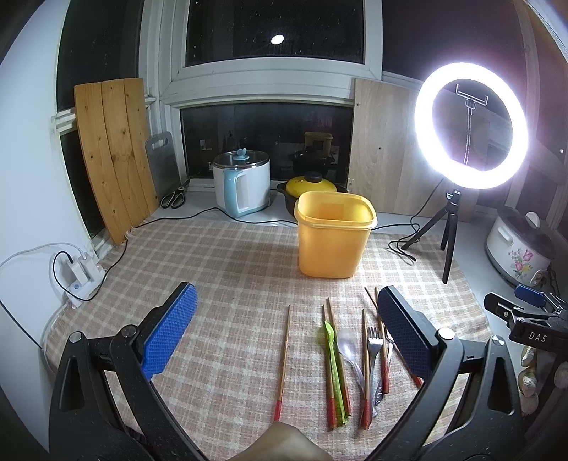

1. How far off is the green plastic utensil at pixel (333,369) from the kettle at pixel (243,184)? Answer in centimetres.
47.4 cm
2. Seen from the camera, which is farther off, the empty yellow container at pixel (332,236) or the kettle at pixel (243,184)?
The kettle
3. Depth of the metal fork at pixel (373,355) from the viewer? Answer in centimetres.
26.9 cm
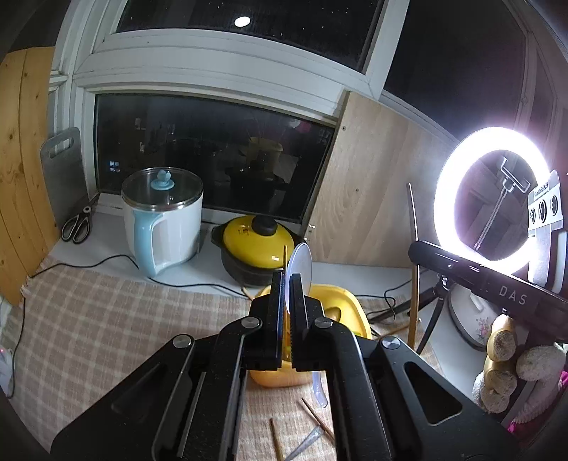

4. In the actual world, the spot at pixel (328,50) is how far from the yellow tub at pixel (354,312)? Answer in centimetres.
49.4 cm
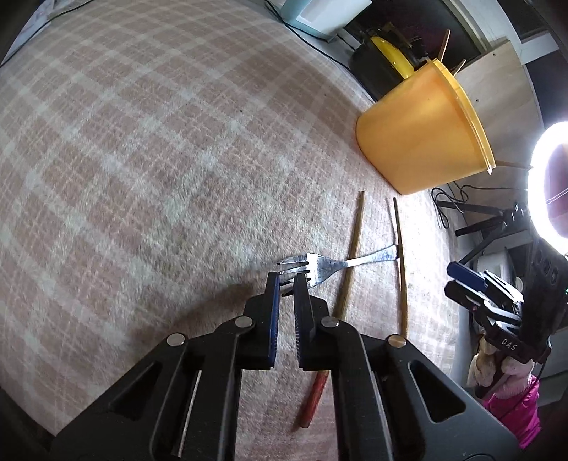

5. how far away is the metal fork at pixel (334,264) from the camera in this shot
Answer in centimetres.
16.3 cm
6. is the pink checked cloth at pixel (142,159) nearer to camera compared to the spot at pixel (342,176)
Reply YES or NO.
YES
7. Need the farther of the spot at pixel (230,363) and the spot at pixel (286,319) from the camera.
The spot at pixel (286,319)
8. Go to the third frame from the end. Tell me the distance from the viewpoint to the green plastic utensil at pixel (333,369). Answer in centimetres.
26.0 cm
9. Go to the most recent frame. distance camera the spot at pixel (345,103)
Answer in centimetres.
25.5 cm
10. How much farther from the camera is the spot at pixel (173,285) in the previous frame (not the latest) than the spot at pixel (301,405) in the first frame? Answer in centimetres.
14.7 cm
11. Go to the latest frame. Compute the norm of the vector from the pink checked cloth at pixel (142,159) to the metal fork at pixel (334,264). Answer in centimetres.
15.1 cm
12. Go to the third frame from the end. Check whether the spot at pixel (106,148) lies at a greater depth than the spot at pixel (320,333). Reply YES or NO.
YES
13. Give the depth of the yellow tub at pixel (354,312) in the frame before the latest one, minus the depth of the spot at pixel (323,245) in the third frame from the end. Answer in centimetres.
-9.9 cm
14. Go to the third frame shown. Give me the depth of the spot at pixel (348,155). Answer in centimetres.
21.9 cm
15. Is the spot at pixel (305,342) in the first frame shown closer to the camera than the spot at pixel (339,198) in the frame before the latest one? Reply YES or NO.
YES
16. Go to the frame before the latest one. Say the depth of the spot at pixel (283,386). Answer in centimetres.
26.8 cm
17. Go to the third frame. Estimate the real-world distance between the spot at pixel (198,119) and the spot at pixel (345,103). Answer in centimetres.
20.7 cm
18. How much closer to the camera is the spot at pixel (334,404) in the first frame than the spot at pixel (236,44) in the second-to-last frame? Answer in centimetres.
9.0 cm
